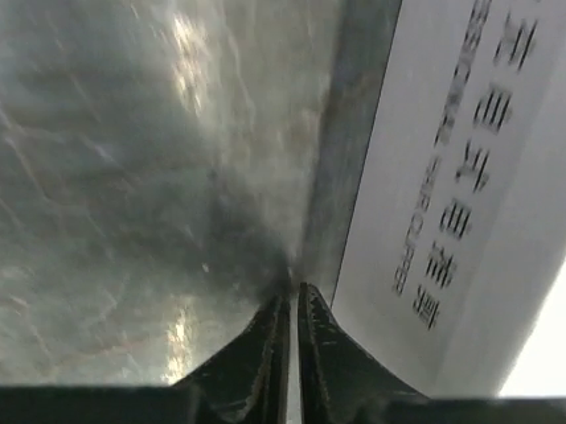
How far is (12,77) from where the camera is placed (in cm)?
9.4

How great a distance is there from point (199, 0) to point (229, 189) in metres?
0.043

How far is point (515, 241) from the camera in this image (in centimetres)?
10.2

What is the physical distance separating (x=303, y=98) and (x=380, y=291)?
0.058 metres

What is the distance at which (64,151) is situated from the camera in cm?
10.5

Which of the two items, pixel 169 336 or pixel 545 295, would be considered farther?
pixel 169 336

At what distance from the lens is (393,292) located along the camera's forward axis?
0.138 m

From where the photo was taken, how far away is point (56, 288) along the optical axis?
11.9 cm

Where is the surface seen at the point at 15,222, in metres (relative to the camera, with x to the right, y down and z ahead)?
(-0.055, 0.002, 0.108)

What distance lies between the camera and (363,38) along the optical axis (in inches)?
4.74

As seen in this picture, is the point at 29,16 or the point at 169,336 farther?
the point at 169,336

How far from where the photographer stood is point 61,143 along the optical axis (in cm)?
10.4

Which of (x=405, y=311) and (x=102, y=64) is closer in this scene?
(x=102, y=64)

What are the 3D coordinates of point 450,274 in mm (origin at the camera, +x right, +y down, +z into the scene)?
(39, 14, 119)

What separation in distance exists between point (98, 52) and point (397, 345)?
10.2cm

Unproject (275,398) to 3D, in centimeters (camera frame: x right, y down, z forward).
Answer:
(-0.1, 2.6, 7.2)

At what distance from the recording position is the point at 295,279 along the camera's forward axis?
15.1 centimetres

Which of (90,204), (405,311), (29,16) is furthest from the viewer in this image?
(405,311)

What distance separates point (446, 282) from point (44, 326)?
9.5cm

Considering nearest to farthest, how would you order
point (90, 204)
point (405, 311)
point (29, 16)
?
point (29, 16) < point (90, 204) < point (405, 311)

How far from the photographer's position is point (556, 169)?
90mm

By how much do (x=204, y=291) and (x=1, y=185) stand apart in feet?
0.183

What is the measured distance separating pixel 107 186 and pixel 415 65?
7.3 centimetres
